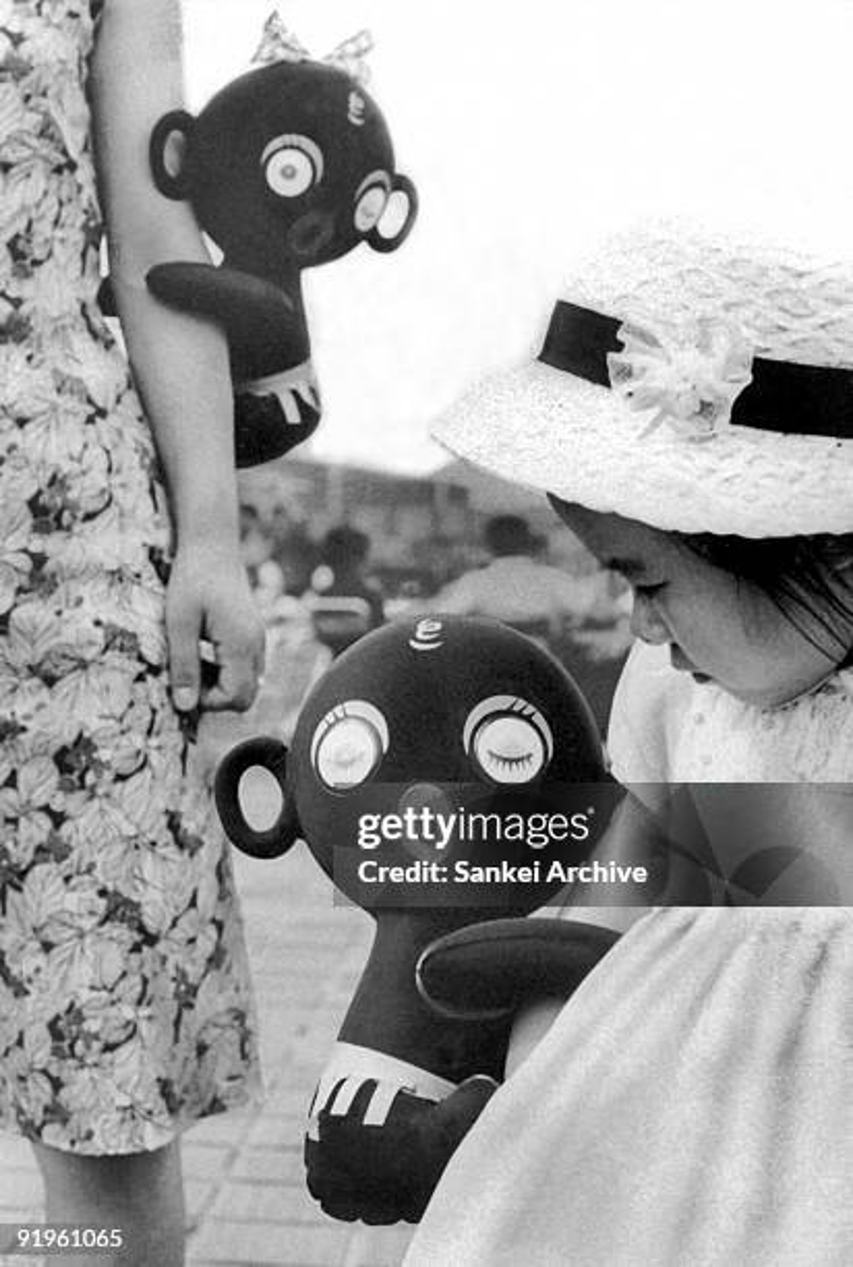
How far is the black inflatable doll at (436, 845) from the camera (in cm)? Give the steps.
Opposite edges: (413, 620), (413, 1222)
Physical size ≈ 29.2 cm
Apparent size = 1222 - 620 = 602 px
Focal length ≈ 4380 px
Depth = focal length × physical size / apparent size = 4380 × 29.2 / 602 = 212.5 cm
